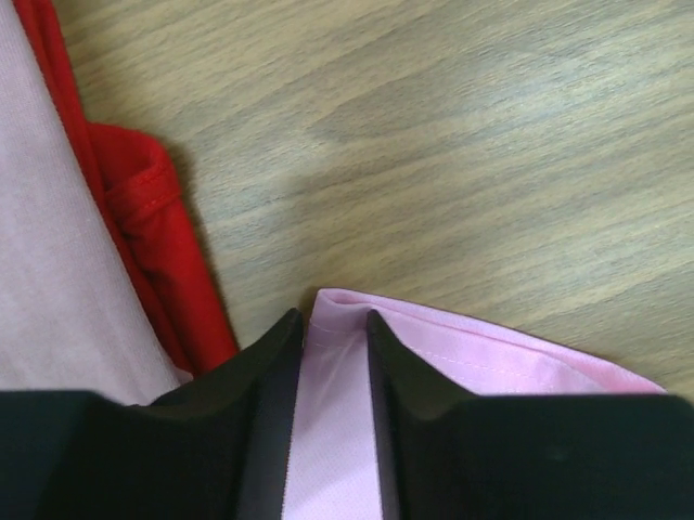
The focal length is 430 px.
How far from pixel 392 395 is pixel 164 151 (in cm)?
10.4

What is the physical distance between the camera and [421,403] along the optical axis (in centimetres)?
7.1

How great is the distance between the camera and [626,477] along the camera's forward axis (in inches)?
1.17

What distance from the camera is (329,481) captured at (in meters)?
0.165

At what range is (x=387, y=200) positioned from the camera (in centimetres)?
14.2

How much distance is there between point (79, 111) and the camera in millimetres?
130

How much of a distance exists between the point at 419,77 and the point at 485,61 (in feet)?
0.068

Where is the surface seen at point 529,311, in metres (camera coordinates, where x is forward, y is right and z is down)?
(0.152, 0.065, 0.017)

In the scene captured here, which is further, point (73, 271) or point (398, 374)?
point (73, 271)

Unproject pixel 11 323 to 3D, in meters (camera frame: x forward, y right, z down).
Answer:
(0.119, -0.096, 0.017)

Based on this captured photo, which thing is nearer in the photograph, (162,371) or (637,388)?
(162,371)

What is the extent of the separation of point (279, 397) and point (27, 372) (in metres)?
0.083

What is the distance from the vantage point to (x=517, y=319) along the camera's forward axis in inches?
6.01

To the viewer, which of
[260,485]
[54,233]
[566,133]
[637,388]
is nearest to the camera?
[260,485]

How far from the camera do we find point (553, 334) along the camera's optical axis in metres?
0.154

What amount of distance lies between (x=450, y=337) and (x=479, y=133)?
0.070 meters

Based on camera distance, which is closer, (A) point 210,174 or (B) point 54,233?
(B) point 54,233

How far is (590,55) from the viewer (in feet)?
0.421

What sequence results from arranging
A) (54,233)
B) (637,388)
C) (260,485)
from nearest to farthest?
(260,485), (54,233), (637,388)

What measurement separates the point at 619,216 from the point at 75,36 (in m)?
0.185

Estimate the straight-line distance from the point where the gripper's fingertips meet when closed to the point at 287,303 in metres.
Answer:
0.017

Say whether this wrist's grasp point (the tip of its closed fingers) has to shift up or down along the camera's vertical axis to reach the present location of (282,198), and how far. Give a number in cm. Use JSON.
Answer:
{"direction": "up", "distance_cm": 4.1}

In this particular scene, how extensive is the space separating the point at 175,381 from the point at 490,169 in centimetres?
12.0

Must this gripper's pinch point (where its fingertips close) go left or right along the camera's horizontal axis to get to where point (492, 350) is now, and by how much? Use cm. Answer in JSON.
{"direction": "right", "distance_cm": 5.8}

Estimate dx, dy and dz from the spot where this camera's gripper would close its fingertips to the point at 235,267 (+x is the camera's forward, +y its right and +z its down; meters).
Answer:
(0.001, -0.034, -0.018)

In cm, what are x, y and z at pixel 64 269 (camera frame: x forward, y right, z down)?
(11.6, -7.9, 0.1)

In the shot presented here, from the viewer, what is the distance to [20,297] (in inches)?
4.61
